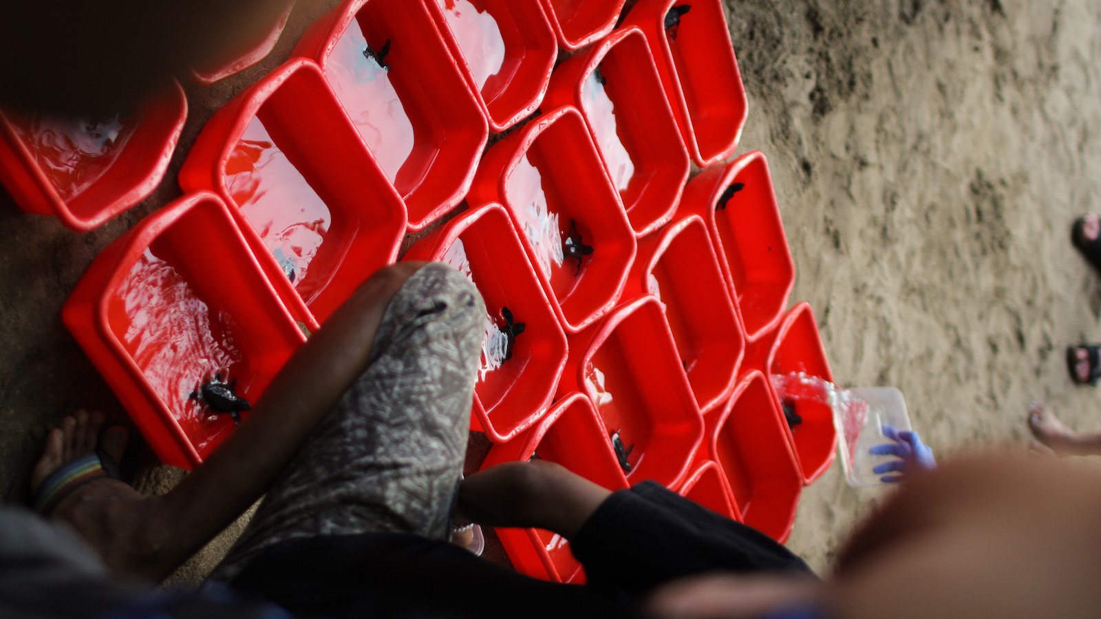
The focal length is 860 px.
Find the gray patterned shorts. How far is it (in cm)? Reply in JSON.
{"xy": [385, 430], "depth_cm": 87.8}
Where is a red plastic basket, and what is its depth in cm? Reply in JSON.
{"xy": [165, 340], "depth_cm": 109.5}
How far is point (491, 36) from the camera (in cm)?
144.1
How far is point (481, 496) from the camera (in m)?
1.01
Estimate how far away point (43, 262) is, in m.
1.03
